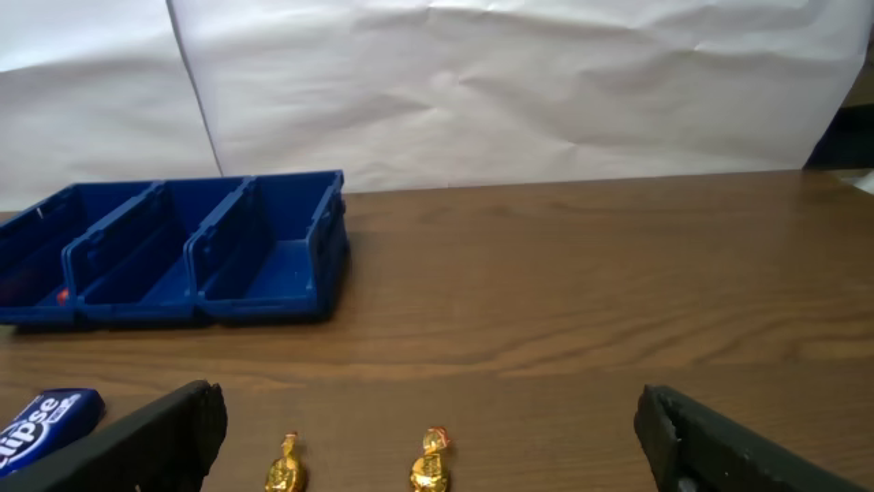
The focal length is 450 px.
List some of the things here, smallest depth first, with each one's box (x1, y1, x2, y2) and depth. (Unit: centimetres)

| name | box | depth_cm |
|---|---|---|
| blue plastic bin | [64, 178, 243, 323] | 41.5 |
| blue plastic bin | [0, 182, 150, 324] | 42.1 |
| blue plastic bin | [188, 171, 348, 320] | 49.9 |
| white paper sheet | [0, 0, 218, 210] | 54.6 |
| white paper sheet | [173, 0, 871, 190] | 55.4 |

